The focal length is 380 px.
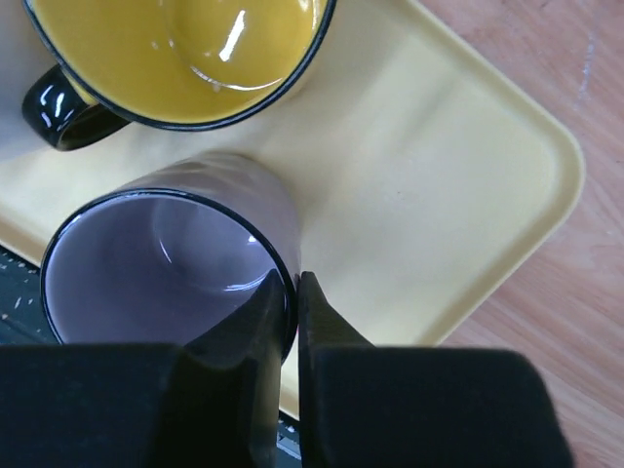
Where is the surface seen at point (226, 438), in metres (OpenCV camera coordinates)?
(-0.012, 0.030, 0.055)

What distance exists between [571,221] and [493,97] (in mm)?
83

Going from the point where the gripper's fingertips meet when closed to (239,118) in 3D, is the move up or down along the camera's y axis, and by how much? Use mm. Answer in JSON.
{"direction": "up", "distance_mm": 53}

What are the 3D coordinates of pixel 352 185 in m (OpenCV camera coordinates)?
(0.023, -0.024, 0.199)

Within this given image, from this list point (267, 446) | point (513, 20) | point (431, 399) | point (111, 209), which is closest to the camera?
point (431, 399)

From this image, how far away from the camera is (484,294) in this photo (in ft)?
0.68

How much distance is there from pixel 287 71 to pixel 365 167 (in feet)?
0.20

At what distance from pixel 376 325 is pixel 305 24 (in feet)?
0.54

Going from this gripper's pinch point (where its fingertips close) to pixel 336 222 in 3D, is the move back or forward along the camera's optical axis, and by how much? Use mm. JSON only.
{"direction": "forward", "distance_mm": 58}

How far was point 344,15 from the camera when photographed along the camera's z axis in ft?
0.57

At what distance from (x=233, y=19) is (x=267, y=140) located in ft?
0.19

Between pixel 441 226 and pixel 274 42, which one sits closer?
pixel 274 42

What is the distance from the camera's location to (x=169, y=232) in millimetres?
186

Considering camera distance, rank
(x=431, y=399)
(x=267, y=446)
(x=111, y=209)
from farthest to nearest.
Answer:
(x=111, y=209) > (x=267, y=446) > (x=431, y=399)

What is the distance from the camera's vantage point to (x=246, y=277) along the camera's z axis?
0.19 m

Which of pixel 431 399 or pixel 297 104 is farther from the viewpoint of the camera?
pixel 297 104

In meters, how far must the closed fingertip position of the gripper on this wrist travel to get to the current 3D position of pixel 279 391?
0.05

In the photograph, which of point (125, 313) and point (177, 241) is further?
point (177, 241)

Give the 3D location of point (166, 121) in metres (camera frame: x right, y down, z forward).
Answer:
(-0.042, -0.032, 0.111)

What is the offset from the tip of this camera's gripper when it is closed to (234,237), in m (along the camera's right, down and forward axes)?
(-0.031, -0.017, 0.041)

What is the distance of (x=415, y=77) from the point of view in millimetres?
180

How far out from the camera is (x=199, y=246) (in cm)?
19.1

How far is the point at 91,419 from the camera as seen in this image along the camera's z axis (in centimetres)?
3.0

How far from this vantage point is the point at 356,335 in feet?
0.28

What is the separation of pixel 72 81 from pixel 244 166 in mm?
81

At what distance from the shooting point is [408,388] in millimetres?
31

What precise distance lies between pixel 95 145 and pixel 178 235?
69mm
